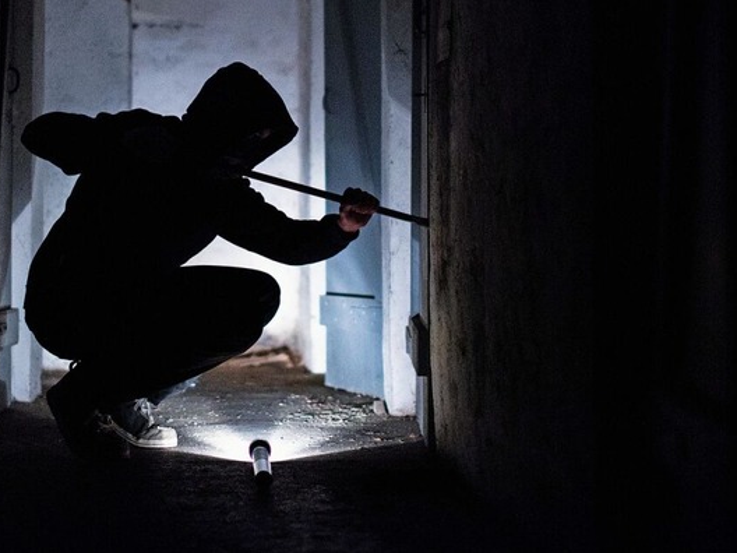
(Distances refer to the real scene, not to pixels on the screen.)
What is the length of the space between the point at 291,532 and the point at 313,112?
414 cm

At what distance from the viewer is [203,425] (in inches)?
184

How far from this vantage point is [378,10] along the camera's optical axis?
17.2 ft

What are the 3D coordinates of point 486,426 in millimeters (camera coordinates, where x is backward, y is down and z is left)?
(-3112, 439, -345)

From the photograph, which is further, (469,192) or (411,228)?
(411,228)

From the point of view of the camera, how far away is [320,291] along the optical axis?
654 cm

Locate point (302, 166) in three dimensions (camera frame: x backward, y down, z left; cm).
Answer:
(-713, -73, 44)

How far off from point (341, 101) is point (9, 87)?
5.72 ft

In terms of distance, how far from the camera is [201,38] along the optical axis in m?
7.06

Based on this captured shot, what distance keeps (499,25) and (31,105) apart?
10.2 ft

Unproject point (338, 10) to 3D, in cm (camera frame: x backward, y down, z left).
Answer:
(-576, -144, 16)

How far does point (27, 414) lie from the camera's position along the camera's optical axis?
4892 millimetres

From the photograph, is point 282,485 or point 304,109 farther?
point 304,109

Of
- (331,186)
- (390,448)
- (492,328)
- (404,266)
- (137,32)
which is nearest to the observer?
(492,328)

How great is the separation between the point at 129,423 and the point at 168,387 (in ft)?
0.70

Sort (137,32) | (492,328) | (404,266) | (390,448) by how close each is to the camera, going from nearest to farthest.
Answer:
(492,328), (390,448), (404,266), (137,32)

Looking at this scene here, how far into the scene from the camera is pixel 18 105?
5.07 m

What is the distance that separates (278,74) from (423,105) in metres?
2.92

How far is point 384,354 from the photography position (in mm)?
5071

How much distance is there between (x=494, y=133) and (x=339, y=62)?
9.81ft

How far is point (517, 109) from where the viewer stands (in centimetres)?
272

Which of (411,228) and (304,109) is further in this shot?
(304,109)

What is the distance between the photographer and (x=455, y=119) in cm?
352
